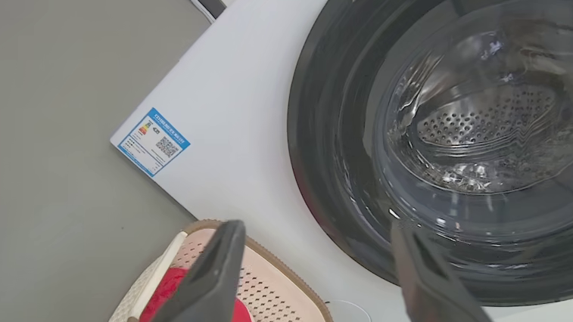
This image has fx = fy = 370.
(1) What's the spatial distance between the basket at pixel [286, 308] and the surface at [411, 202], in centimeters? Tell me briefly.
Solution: Close to 25.7 cm.
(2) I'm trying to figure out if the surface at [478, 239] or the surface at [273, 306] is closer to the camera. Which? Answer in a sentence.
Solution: The surface at [478, 239] is nearer the lens.
